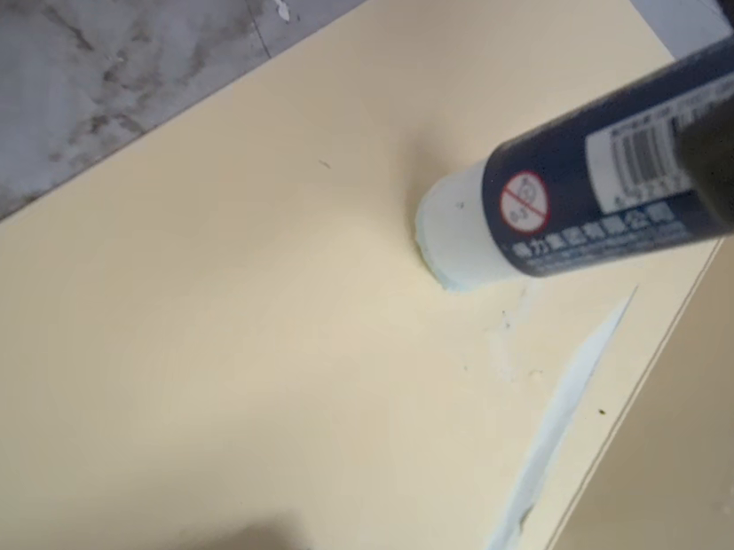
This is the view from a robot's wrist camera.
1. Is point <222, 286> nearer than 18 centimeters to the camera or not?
Yes.
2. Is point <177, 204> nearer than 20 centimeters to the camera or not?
Yes.
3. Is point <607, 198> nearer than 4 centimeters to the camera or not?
No.
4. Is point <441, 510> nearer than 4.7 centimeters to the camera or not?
No.
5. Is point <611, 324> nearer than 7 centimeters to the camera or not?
No.
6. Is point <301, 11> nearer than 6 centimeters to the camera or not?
No.
